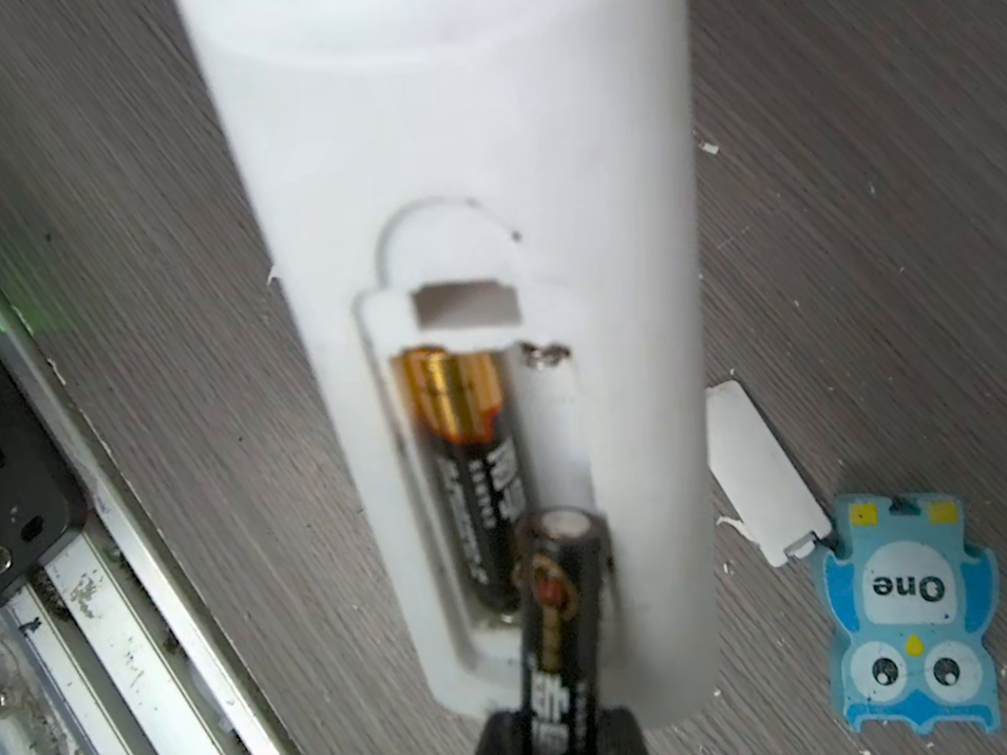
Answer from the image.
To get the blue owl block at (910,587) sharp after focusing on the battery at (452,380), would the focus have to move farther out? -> yes
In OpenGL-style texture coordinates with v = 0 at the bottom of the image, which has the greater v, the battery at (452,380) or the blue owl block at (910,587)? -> the battery
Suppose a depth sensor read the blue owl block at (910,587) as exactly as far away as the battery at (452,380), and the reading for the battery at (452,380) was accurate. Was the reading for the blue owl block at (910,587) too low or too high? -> too low
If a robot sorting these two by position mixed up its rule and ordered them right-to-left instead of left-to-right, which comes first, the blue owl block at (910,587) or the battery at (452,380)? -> the blue owl block
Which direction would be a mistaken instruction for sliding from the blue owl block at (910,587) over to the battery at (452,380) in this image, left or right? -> right
